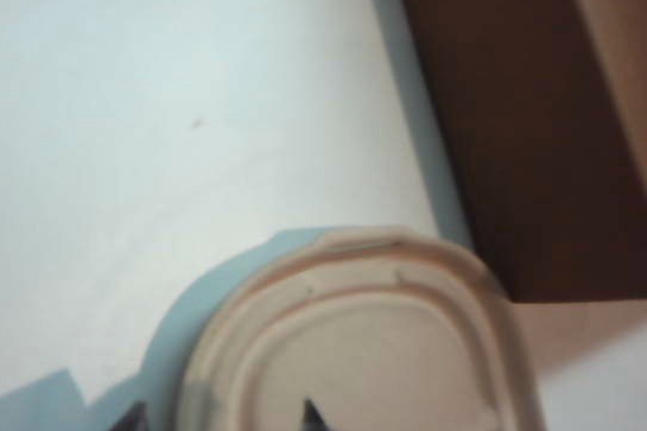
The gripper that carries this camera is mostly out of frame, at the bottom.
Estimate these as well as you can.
How far left or right should I steer the arm to line up with the lid in cm?
Answer: 4.3 centimetres to the right
how far till the fingertips are even with the lid
(Unit: cm)
Answer: 6.8 centimetres
